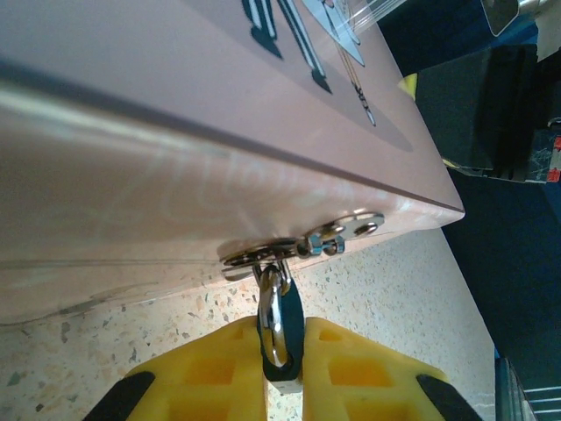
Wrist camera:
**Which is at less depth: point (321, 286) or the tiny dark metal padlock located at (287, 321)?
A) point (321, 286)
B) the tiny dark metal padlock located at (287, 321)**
B

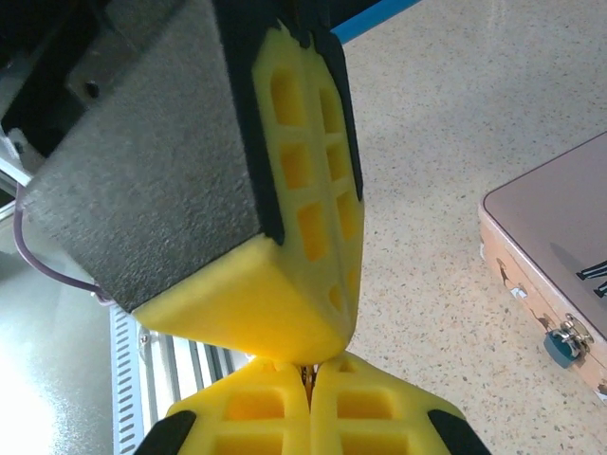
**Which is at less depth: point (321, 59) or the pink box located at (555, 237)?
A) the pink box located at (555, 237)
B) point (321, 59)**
B

